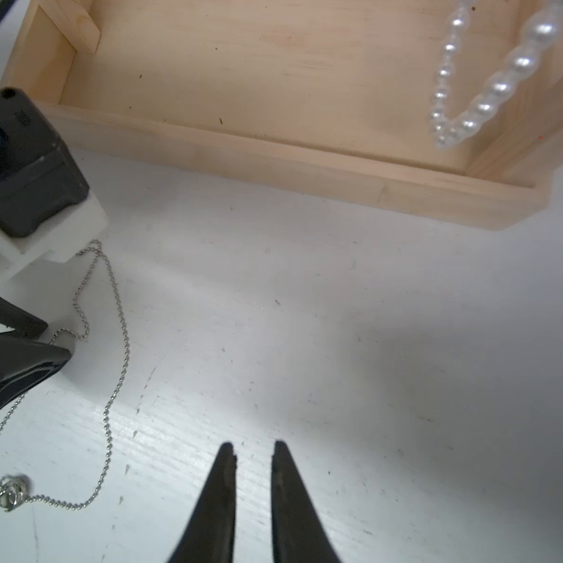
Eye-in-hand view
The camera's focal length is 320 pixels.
Query: Need to align with the small pendant located at (14, 487): what's my horizontal and vertical correction? (Unit: cm) Just the number. Count right and up as positive.
Result: [-14.3, -10.4]
Query: Robot, how far forward along the gripper's axis is the small pendant located at (14, 487) from your fingertips? (Unit: cm) Just the number.
Result: 5.6
